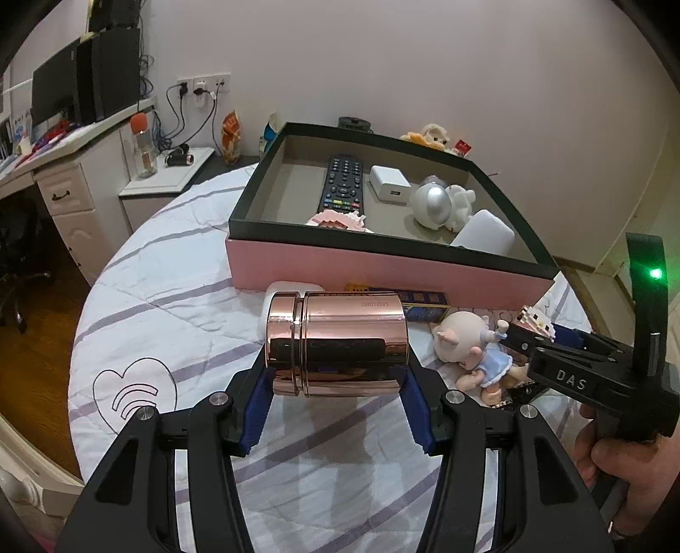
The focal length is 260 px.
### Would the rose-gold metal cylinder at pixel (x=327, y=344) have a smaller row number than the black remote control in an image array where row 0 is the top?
no

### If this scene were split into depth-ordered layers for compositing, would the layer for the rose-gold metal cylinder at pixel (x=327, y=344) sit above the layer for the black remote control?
yes

